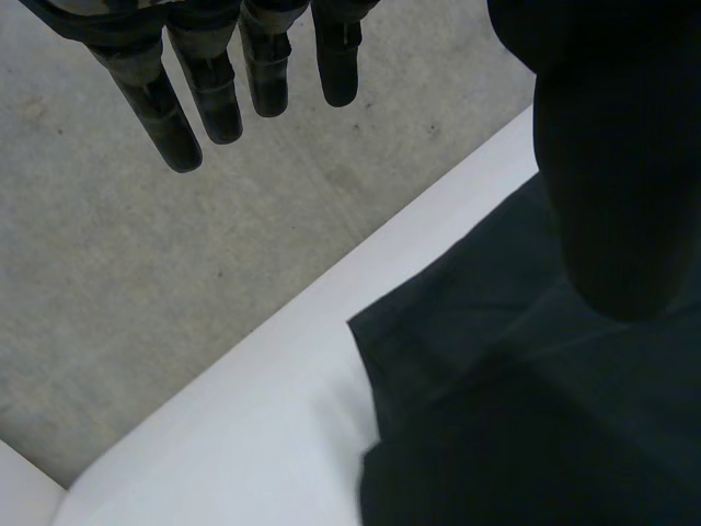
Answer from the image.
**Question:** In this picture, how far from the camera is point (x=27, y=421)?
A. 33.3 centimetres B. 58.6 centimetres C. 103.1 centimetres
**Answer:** B.

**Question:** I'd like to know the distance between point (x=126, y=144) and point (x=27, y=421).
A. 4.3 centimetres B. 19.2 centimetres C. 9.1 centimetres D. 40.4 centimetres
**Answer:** D.

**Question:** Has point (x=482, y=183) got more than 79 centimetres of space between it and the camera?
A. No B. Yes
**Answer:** A.

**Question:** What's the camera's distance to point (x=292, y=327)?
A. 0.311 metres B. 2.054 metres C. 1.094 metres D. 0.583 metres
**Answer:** D.

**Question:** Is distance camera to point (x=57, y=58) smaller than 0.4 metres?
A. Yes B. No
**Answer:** B.

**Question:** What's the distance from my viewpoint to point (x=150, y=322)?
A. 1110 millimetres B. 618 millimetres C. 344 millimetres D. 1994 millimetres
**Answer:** B.

